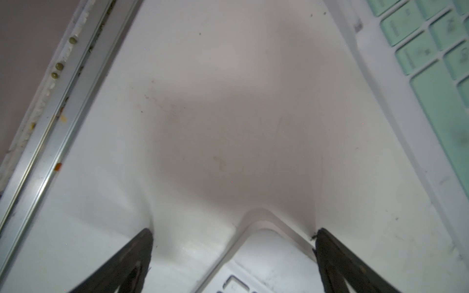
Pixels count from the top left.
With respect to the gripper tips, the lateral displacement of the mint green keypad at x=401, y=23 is 8.5 centimetres to the right.
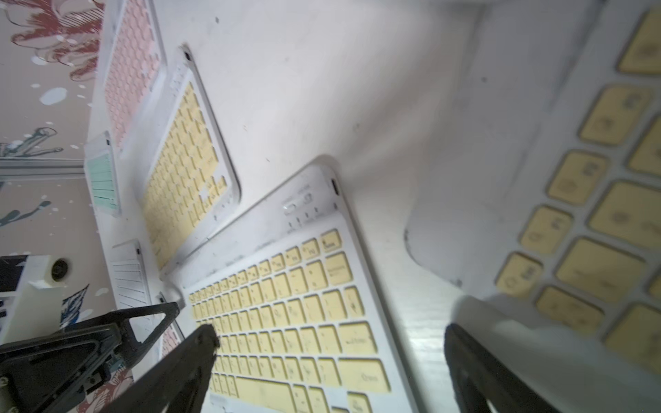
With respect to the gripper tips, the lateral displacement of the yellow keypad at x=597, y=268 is 8.0 centimetres to the right.
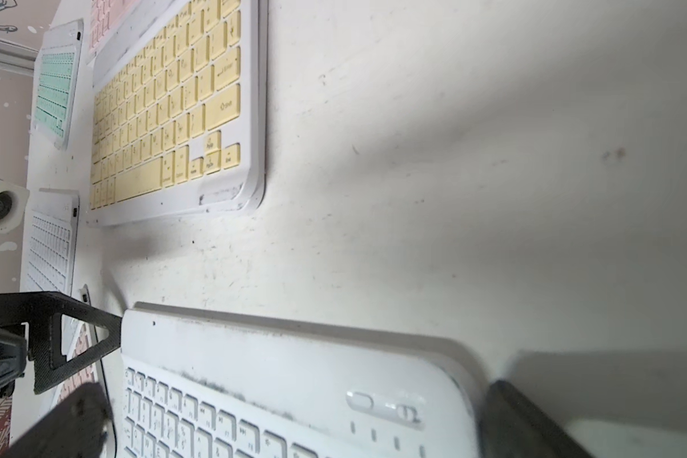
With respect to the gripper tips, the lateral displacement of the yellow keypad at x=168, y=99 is 7.9 centimetres to the left.
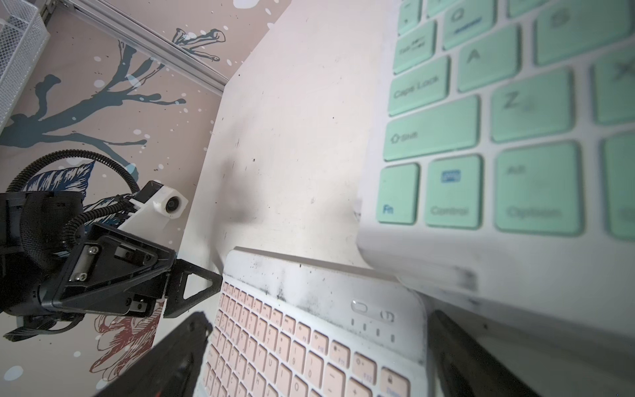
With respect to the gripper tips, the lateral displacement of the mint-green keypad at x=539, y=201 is 4.9 centimetres to the right.
